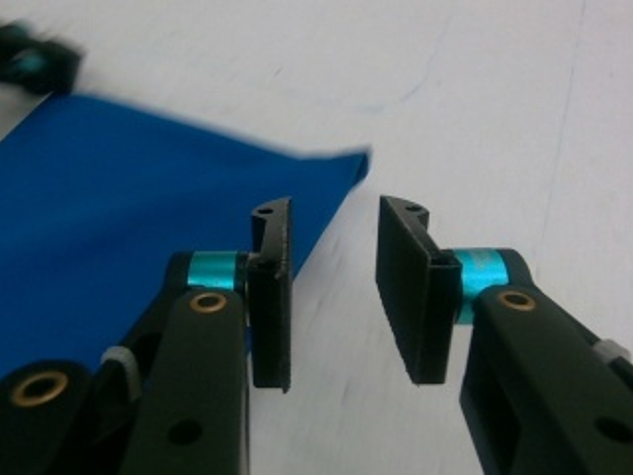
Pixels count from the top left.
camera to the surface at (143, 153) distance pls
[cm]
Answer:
I'd say 20.0 centimeters.
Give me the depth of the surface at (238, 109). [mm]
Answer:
Depth: 222 millimeters.
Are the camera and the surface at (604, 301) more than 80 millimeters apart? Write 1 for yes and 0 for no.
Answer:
1
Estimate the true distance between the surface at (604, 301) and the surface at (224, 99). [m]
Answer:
It's about 0.194 meters.
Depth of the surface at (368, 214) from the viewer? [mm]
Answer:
188 millimeters or so.
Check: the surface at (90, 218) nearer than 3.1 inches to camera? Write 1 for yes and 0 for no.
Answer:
0
